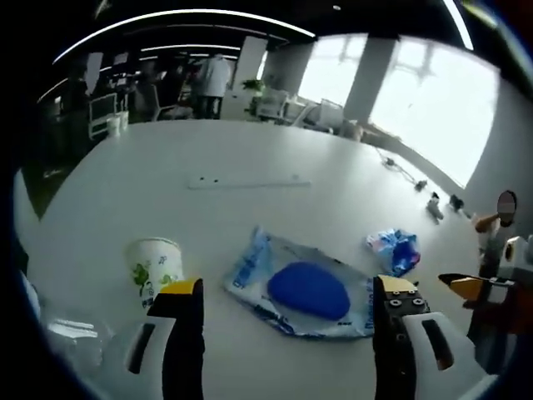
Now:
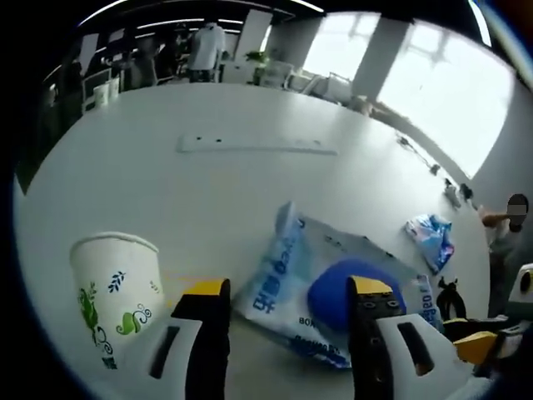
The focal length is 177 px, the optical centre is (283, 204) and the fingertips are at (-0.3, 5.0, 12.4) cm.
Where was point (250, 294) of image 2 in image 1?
[231, 276]
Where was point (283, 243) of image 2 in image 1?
[253, 249]
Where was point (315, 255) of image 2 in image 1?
[276, 258]
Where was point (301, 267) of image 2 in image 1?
[265, 264]
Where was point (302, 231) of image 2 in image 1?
[269, 242]
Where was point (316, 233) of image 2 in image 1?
[278, 244]
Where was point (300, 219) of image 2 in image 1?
[267, 236]
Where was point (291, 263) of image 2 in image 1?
[259, 261]
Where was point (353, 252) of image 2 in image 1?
[306, 258]
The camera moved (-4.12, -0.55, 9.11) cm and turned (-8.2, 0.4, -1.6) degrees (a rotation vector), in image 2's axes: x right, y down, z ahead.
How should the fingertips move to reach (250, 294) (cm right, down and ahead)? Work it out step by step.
Same point in image 1: (231, 276)
Lens distortion: small
Corrected for the turn = (231, 276) rotated by (8.2, -0.4, 1.6) degrees = (230, 247)
Parallax in y = 247 - 294 = -47 px
Pixels from centre = 247 - 204 = 43 px
Depth = (focal length * move down - pixels from centre * move ahead) / parallax = (177 * (-0.55) - 43 * 9.11) / (-47) = (-97.35 - 391.73) / (-47) = -489.08 / (-47) = 10.4 cm
Right of the camera: about -2.2 cm
Down from the camera: about 5.8 cm
Offset = (right, down, depth) - fingertips = (-2.2, 5.8, 10.4) - (-0.3, 5.0, 12.4) = (-1.9, 0.8, -2.0) cm
Between the fingers? yes
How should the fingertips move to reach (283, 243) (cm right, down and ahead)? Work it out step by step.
Same point in image 1: (253, 249)
Lens distortion: too large to triangulate
Depth: about 13.2 cm
Right of the camera = (x - centre x) * depth / focal length = (283 - 283) * 13.2 / 177 = 0.0 cm
Down from the camera = (y - centre y) * depth / focal length = (243 - 204) * 13.2 / 177 = 2.9 cm
Offset = (right, down, depth) - fingertips = (0.0, 2.9, 13.2) - (-0.3, 5.0, 12.4) = (0.3, -2.1, 0.8) cm
Between the fingers? no
